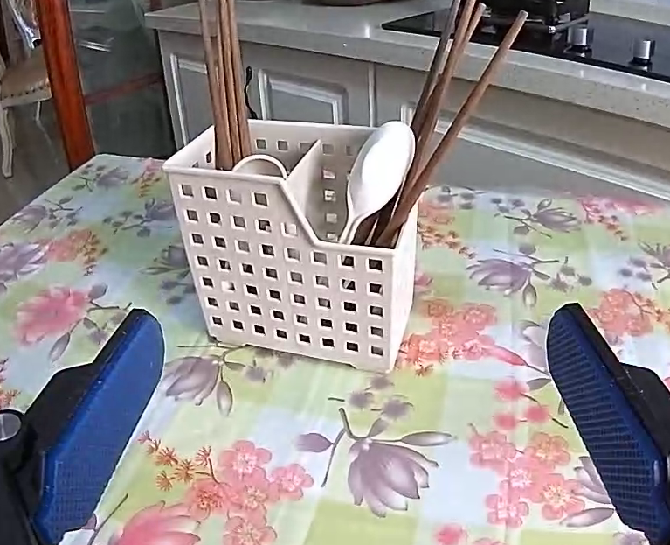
**Question:** what is distance of the white spoon at x=384, y=165 to the camera
In mm, please. No need to be exact.
**Answer:** 314

**Question:** Which is the more faraway one, the cream lattice utensil caddy at x=292, y=260 or the spot at x=103, y=296?
**Answer:** spot at x=103, y=296

**Question:** Give an estimate of the distance between the white spoon at x=384, y=165 and the cream lattice utensil caddy at x=292, y=260. In mm, please. No need to be exact.
**Answer:** 80

**Question:** I need the actual distance from the spot at x=197, y=85 to the spot at x=651, y=135, not the on-screen one. In mm, please. No need to be exact.
**Answer:** 1073

**Question:** Where along the depth axis is the spot at x=126, y=466, counting from the camera (mm)? No need to be exact.
**Answer:** 310

**Question:** So how far away from us is the spot at x=25, y=143 in this picture (mm)? No need to be exact.
**Answer:** 2785

